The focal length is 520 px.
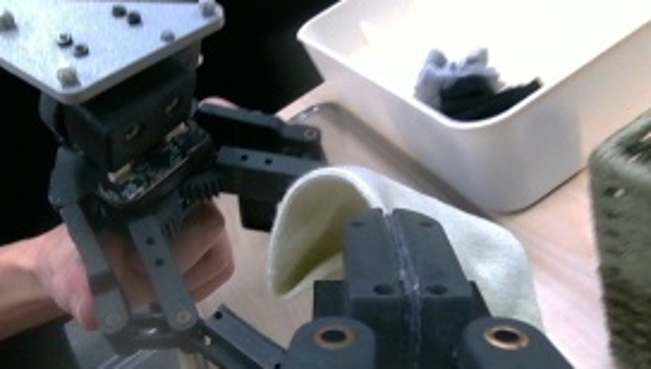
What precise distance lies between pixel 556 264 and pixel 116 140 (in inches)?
8.89

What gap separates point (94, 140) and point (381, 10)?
394 mm

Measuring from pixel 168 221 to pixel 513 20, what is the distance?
0.380m

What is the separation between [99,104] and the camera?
0.181 meters

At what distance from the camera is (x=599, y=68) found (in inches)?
10.92

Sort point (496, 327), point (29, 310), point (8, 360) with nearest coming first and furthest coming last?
1. point (496, 327)
2. point (29, 310)
3. point (8, 360)

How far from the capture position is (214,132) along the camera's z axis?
22.8cm

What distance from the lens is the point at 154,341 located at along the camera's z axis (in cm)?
17.2

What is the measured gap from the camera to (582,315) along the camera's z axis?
247 millimetres

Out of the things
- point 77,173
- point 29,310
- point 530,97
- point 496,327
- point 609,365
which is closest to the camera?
point 496,327

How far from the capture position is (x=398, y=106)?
343 millimetres

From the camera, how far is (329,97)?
540mm

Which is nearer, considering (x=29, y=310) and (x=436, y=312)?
(x=436, y=312)

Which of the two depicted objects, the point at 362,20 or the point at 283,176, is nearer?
the point at 283,176

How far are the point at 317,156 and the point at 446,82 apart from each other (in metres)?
0.134

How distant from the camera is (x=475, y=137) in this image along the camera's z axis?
276mm

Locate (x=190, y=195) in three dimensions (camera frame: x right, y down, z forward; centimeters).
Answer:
(-5.5, 0.5, 21.6)

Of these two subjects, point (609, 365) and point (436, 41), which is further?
point (436, 41)

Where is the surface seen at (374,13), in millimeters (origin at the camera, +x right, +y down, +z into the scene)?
(49, -167, 520)

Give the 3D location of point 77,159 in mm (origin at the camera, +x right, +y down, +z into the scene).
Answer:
(-95, -9, 203)

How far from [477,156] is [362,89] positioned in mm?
140

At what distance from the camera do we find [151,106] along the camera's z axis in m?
0.191

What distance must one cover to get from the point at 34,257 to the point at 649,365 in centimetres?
30.2
